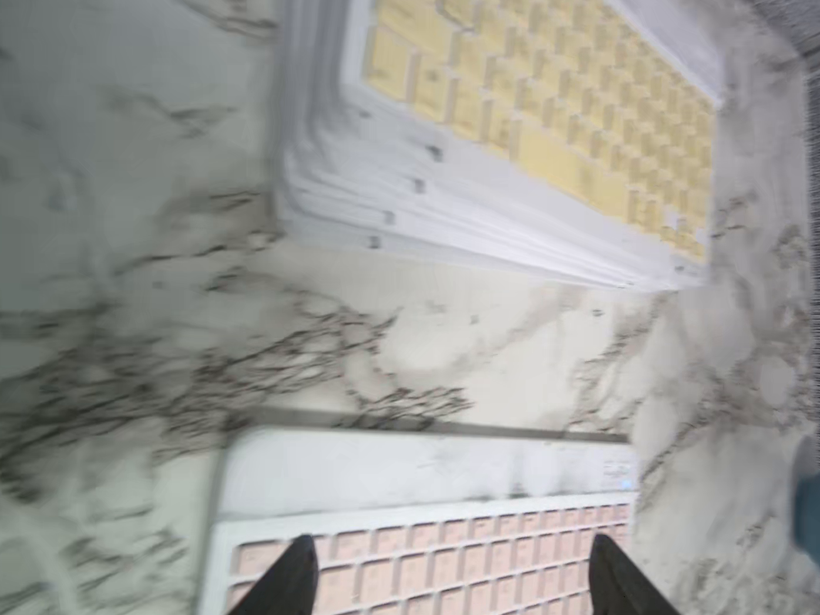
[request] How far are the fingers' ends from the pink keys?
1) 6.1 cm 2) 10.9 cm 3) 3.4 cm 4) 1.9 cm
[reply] 2
